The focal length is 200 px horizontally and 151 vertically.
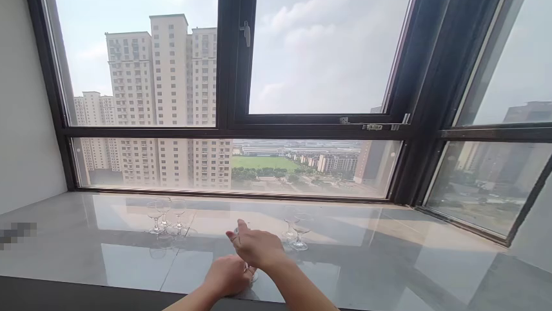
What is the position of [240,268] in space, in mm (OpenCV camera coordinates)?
(-71, 330, 409)

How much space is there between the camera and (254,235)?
393 mm

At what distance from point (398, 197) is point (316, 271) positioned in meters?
0.71

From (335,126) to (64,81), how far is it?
134.5 centimetres

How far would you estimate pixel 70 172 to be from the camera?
842mm

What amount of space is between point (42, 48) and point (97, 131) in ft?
1.68

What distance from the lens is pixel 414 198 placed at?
119.2 cm

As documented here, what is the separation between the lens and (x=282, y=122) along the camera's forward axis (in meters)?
1.03

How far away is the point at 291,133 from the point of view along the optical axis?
106.2 centimetres

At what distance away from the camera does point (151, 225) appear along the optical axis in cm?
59.7

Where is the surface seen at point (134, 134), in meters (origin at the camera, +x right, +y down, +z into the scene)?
(-0.755, -0.169, 0.940)

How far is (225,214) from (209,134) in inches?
19.66

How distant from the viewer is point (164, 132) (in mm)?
992

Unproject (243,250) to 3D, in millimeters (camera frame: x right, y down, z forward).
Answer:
(-58, 239, 363)

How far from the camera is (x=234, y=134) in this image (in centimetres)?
96.2

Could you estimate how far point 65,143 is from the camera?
0.79 metres

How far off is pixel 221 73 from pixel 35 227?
3.493 ft

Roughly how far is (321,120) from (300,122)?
92 mm
